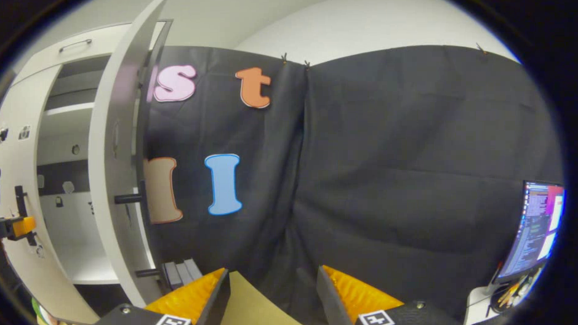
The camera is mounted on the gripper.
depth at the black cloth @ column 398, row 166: 69.0cm
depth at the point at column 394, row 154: 70.6cm
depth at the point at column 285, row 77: 105.5cm
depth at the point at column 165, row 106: 71.2cm
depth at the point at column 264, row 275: 108.0cm
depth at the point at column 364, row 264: 73.9cm
